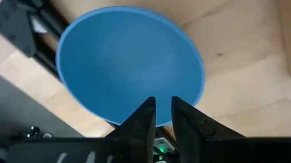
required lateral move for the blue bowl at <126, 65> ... left
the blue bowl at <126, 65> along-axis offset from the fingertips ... 11.2cm
